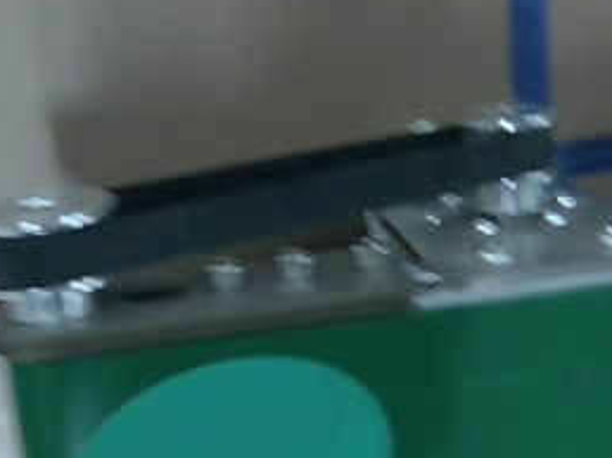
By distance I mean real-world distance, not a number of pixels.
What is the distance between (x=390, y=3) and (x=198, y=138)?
0.056 meters

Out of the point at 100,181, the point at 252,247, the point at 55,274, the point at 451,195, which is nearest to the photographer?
the point at 55,274

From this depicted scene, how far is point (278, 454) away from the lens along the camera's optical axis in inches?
5.55

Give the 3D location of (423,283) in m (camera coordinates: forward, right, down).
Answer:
(0.216, 0.023, 0.011)

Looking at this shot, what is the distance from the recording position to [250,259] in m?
0.220

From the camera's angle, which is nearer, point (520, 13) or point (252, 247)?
point (252, 247)

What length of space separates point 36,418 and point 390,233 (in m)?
0.081

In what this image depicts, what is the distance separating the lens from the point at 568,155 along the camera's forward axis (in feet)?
0.936

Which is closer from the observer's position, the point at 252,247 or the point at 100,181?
the point at 252,247

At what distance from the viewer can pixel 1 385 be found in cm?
27.6

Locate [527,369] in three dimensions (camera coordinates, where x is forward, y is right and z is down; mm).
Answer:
(220, 43, 28)

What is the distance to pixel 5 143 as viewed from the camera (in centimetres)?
26.1

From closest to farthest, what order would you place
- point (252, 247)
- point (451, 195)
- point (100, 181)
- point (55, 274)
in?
1. point (55, 274)
2. point (252, 247)
3. point (451, 195)
4. point (100, 181)

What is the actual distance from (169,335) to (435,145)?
0.071 m

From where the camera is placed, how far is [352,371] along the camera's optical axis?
0.213 m

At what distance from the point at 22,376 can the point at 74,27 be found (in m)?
0.093

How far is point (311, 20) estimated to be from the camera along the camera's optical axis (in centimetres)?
26.6

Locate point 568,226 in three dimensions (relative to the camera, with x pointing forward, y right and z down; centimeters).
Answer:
(23.7, 5.5, 0.0)

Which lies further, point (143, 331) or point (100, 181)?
point (100, 181)

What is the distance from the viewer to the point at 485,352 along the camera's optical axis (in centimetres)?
21.7

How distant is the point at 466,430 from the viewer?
0.221m

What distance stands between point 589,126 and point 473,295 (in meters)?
0.090

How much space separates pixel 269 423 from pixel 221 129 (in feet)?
0.438
